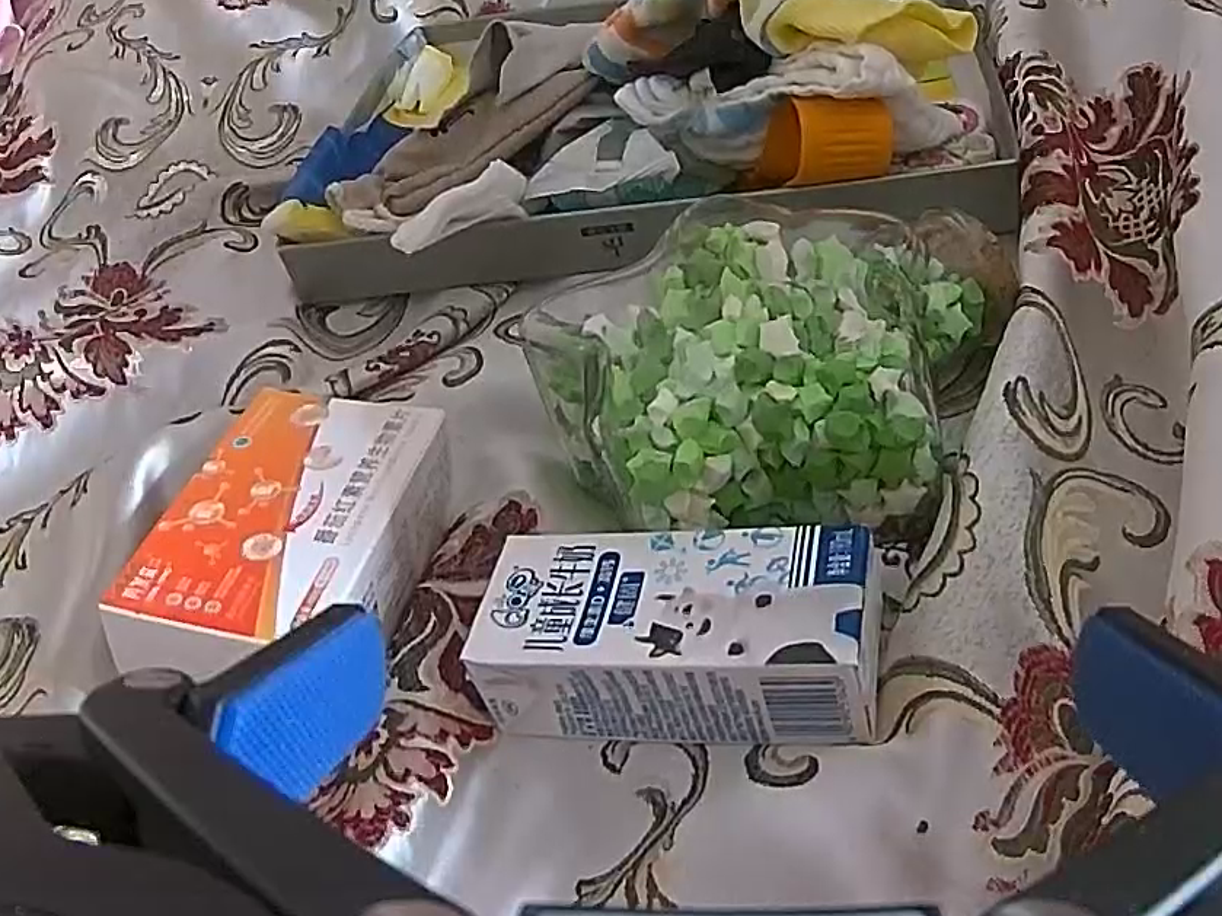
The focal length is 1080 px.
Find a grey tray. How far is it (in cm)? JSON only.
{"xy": [456, 255], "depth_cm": 48.2}
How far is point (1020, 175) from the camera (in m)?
0.449
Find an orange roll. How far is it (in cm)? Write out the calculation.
Pixel: (835, 139)
Edges: (762, 143), (893, 135)
Span in the image = √((893 - 762)² + (143 - 135)²) = 131 px
Physical span ≈ 5.6 cm
Distance = focal length · physical span / span in the image = 1080 · 5.6 / 131 = 46.2 cm
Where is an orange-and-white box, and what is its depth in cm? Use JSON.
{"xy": [281, 532], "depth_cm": 31.3}
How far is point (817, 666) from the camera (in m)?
0.264
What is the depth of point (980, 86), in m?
0.572
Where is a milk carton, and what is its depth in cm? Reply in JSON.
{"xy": [682, 634], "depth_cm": 28.2}
